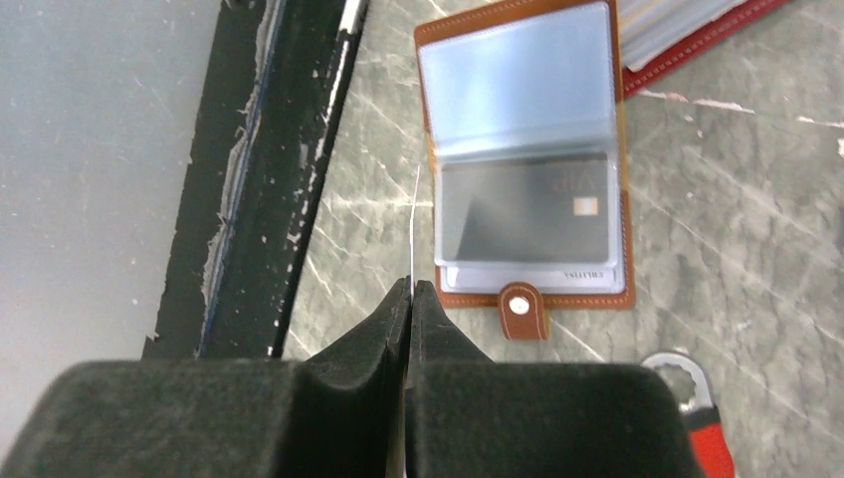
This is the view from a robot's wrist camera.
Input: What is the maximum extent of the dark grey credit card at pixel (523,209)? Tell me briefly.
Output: Maybe 8.5 centimeters.
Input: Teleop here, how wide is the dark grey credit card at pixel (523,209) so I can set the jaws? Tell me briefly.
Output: roughly 5.2 centimeters
